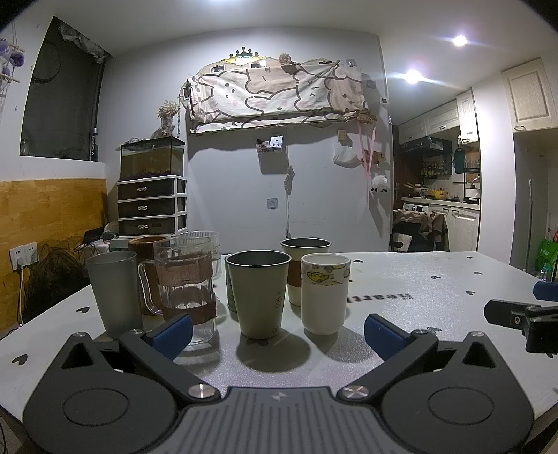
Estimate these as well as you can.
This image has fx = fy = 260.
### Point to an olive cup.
(259, 294)

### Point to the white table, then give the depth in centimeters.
(436, 279), 52.2 centimeters

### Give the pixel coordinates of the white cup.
(324, 294)

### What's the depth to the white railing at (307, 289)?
I can't answer that: there isn't a white railing in the photo.

